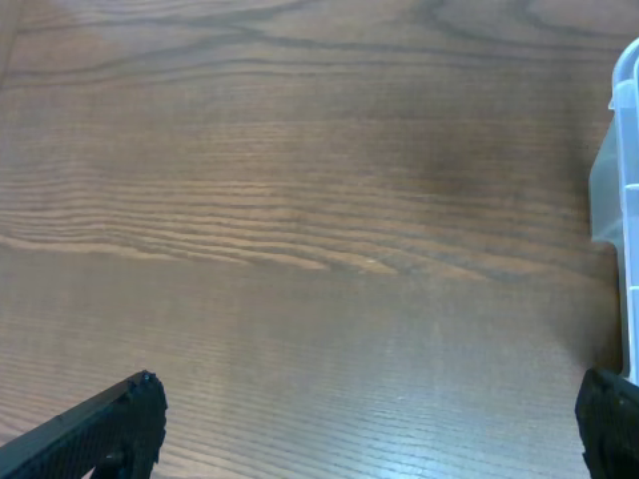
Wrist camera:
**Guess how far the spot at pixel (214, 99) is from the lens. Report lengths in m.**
0.471 m

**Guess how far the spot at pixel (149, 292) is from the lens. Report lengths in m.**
0.444 m

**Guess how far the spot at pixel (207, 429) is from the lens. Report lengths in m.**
0.392 m

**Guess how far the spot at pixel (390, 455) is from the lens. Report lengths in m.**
0.334 m

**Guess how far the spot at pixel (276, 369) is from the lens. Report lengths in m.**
0.382 m

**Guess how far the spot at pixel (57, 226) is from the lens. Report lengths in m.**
0.505 m

